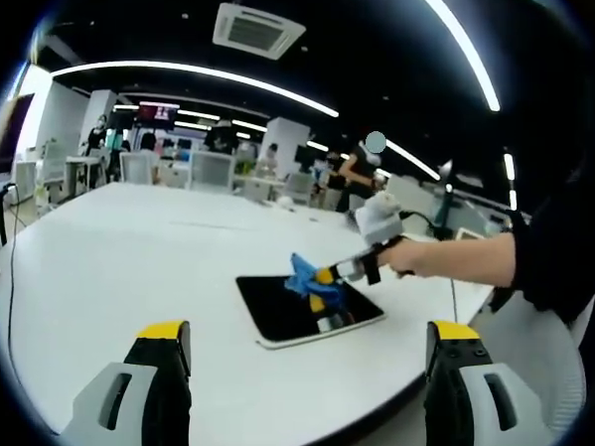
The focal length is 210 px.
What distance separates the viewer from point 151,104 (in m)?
2.046

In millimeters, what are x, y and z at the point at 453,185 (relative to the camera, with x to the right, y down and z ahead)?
(3334, -842, 3585)

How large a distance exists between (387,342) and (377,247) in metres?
0.149

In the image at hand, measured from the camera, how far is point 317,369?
0.644 ft

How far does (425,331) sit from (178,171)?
9.598 ft

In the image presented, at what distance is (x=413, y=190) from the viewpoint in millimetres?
1349

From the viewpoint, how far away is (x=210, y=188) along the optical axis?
73.74 inches

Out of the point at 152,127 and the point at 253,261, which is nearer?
the point at 253,261

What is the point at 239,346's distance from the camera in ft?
0.675

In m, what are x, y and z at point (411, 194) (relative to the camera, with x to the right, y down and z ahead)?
(0.818, -0.212, 1.352)

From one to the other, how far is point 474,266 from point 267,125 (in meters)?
5.791

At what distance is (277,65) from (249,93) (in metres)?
2.131

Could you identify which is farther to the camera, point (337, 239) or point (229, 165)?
point (229, 165)

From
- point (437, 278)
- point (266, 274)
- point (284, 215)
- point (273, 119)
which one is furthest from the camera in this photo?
point (273, 119)

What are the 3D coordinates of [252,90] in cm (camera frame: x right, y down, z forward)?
(-112.3, -326.9, 441.3)

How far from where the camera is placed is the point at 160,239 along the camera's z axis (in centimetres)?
40.7

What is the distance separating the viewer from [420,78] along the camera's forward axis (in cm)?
196.8

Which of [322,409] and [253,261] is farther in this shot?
[253,261]

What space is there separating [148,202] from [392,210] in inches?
31.67

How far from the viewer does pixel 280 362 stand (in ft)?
0.648

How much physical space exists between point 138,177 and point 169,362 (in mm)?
2252

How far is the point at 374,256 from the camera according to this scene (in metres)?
0.300

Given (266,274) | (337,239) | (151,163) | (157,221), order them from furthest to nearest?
1. (151,163)
2. (337,239)
3. (157,221)
4. (266,274)
